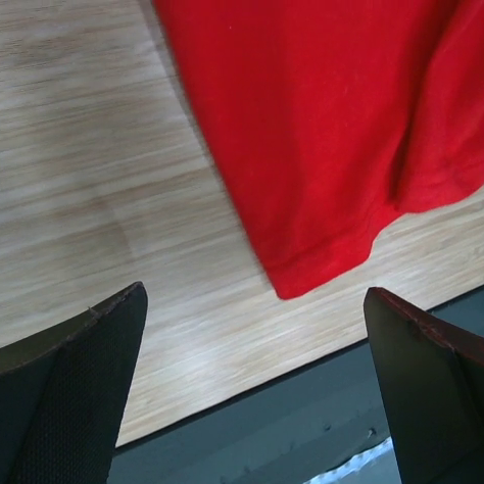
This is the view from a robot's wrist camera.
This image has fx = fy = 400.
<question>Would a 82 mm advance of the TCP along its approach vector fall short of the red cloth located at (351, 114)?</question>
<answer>No</answer>
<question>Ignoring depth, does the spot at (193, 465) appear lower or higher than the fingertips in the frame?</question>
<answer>Lower</answer>
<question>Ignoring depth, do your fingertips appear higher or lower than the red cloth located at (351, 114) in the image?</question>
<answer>Lower</answer>
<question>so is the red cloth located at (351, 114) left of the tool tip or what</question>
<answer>No</answer>
